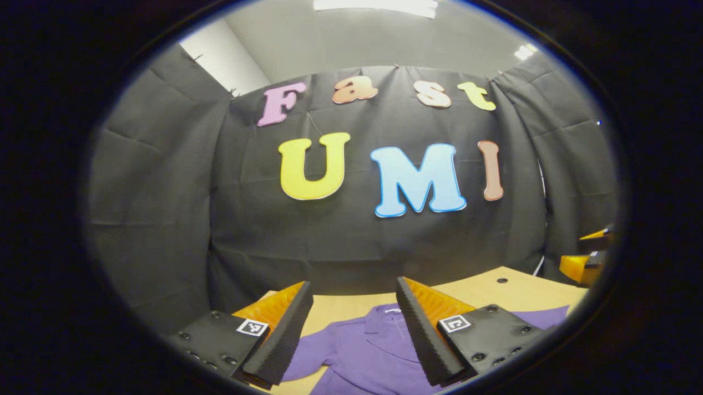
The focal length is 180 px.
**Which has the larger distance to the camera, pixel (461, 267) or pixel (445, 86)?
(A) pixel (461, 267) (B) pixel (445, 86)**
(B) pixel (445, 86)

**how far pixel (420, 90) from pixel (475, 90)
(A) 84.5 cm (B) 8.6 cm (C) 39.5 cm (D) 18.4 cm**
(C) 39.5 cm

**Depth of pixel (413, 186) from the viewer?
(A) 15.5 cm (B) 71.0 cm (C) 33.1 cm (D) 152.0 cm**
(B) 71.0 cm

**Is the separation between pixel (420, 90) and the camera under 58 cm?
(A) No (B) Yes**
(A) No

**Please verify whether the lens is less than 37 cm from pixel (342, 70).
(A) No (B) Yes**
(A) No

